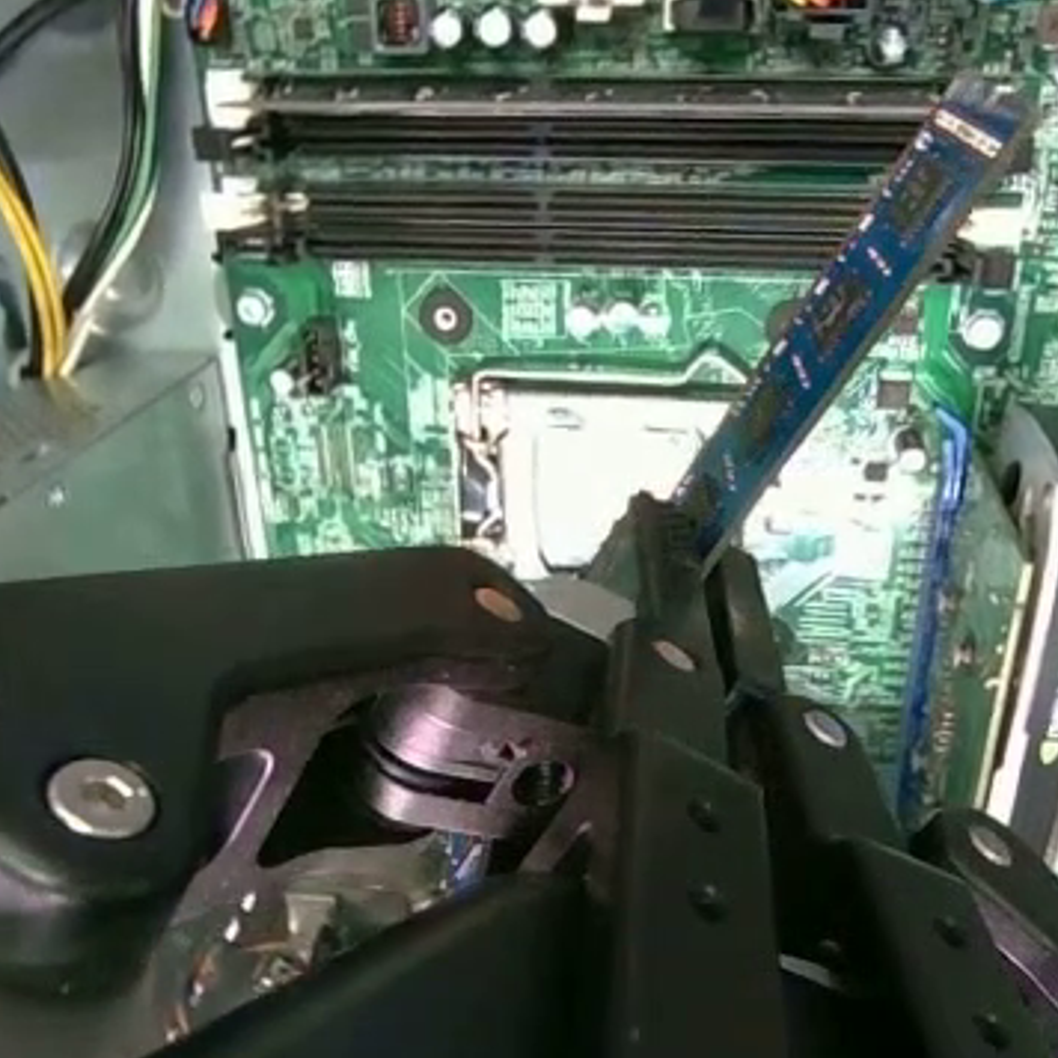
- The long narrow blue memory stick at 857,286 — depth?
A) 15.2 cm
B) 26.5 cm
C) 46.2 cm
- A
